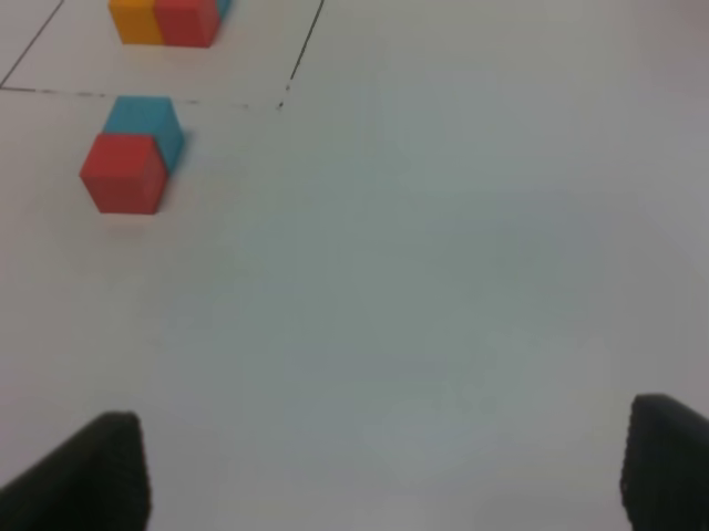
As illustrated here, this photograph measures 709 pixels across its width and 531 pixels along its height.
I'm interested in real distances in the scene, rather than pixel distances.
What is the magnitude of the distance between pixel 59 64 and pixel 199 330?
32.1cm

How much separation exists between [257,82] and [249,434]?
0.307 meters

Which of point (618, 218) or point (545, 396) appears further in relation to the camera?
point (618, 218)

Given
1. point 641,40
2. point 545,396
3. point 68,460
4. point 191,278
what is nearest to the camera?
point 68,460

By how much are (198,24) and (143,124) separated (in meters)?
0.134

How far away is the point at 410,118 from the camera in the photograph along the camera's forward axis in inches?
20.04

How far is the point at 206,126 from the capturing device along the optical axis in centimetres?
52.0

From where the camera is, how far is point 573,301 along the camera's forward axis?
0.400 m

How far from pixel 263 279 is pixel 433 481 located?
165 millimetres

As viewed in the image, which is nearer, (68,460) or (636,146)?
(68,460)

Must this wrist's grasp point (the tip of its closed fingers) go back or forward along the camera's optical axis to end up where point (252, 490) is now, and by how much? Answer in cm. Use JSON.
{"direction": "forward", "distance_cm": 22.5}

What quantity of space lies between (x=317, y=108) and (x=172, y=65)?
0.141 m

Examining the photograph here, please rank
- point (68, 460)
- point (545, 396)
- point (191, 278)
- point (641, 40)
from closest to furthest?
point (68, 460), point (545, 396), point (191, 278), point (641, 40)

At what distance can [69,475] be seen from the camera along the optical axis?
9.3cm

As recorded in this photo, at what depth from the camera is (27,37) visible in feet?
2.006

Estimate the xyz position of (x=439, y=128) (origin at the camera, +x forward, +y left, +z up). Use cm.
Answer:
(50.0, -6.5, 10.5)

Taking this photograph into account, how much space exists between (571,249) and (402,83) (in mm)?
201

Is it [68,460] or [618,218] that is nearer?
[68,460]

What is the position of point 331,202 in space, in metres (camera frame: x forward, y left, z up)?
(0.463, 0.014, 0.046)

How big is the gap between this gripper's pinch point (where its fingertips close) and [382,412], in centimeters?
25.0

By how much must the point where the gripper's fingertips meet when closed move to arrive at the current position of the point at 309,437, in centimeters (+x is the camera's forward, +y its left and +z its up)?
(24.0, 2.8, -6.0)

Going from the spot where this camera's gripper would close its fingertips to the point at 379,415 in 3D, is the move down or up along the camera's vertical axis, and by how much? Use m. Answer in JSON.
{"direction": "down", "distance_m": 0.049}

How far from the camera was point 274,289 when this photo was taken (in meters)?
0.421

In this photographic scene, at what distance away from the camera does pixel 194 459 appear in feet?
1.170

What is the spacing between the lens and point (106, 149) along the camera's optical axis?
46.0 cm

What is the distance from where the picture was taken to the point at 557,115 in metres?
0.499

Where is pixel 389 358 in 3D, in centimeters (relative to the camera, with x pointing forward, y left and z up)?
(38.5, -2.1, -5.2)
